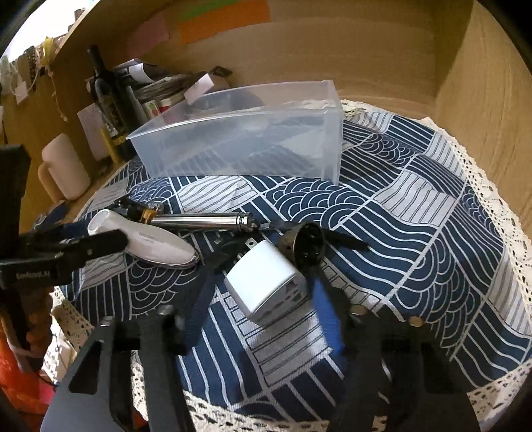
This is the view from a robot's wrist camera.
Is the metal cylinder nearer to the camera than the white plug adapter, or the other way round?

The white plug adapter

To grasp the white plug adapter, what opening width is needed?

36 mm

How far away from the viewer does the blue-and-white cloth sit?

127 mm

